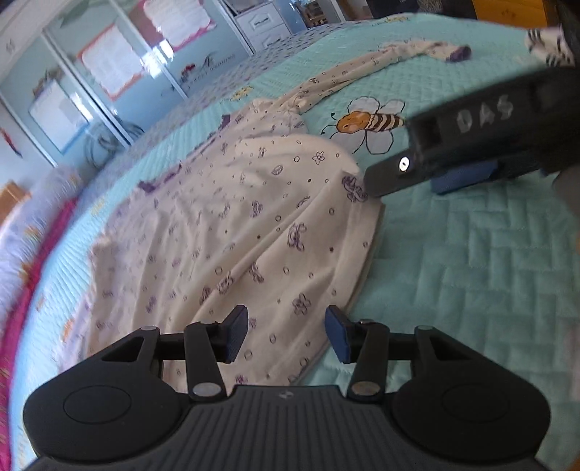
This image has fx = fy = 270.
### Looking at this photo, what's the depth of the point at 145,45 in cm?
Approx. 149.1 centimeters.

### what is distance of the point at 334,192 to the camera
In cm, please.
Approx. 16.4 centimeters.

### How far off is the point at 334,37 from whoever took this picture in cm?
Approx. 62.3 centimeters.

